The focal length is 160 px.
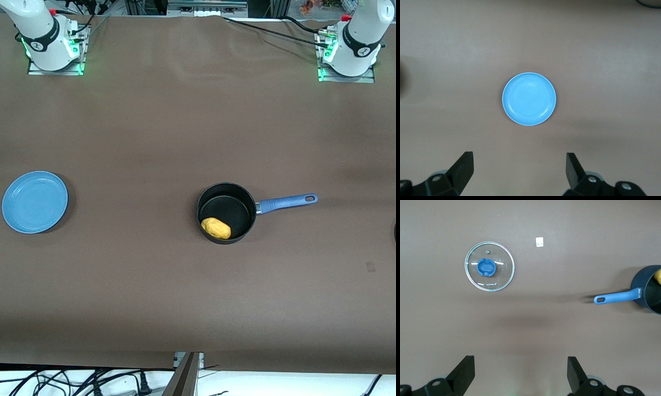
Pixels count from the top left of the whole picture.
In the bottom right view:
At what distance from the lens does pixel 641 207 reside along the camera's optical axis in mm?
526

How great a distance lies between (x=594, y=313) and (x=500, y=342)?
0.38m

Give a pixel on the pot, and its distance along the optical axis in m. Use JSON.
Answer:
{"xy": [649, 289], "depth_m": 0.591}

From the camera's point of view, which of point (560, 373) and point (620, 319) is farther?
point (560, 373)

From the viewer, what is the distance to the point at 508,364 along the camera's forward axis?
0.65 metres

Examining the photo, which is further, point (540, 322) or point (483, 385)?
point (483, 385)

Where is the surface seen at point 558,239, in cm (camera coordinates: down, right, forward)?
(-20.7, 9.2, 54.4)

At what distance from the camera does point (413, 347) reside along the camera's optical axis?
62.7 centimetres

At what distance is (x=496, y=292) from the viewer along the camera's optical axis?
583 millimetres

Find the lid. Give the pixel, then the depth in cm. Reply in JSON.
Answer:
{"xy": [490, 266], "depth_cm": 51.5}

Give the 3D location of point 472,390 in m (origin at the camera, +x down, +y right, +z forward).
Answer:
(0.392, -0.255, 0.677)

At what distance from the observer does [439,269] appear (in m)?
0.56

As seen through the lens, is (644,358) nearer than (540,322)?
No

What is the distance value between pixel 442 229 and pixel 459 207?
0.308ft

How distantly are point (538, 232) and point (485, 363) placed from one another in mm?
545

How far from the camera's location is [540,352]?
0.64 meters

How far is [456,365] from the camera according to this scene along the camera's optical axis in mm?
647

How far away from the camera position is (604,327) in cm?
62.4

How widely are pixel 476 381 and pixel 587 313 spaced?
542 mm
